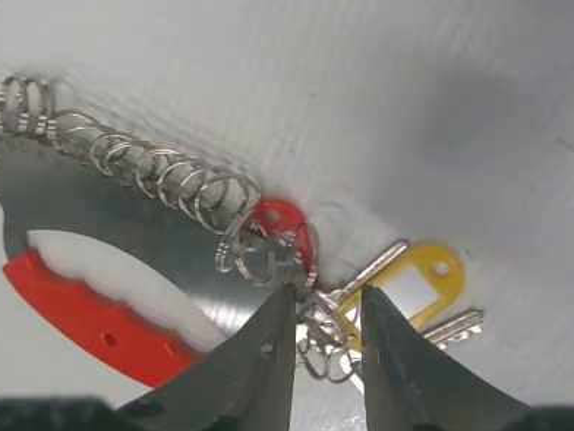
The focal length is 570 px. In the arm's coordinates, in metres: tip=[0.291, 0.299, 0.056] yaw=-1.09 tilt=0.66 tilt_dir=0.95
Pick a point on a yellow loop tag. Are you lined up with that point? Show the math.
Yellow loop tag: at (423, 282)
Spot straight below the gripper: (373, 245)
Offset right in the image ≈ 0.017 m
Offset up in the image ≈ -0.010 m
Image right, in the arm's axes = (cos(yaw), sin(yaw)) = (cos(-1.09), sin(-1.09)) = (0.462, -0.887)
Image up, in the arm's axes = (-sin(yaw), cos(yaw)) = (0.887, 0.462)
Move = offset right × image right + offset up × image up = 0.017 × (0.462, -0.887) + (-0.010) × (0.887, 0.462) = (-0.001, -0.020) m
New position = tip + move = (0.291, 0.299) + (-0.001, -0.020) = (0.290, 0.279) m
Length of the move = √((-0.001)² + (-0.020)²) = 0.02002 m
Lined up (within 0.02 m)? 0.02002 ≥ 0.02, so no
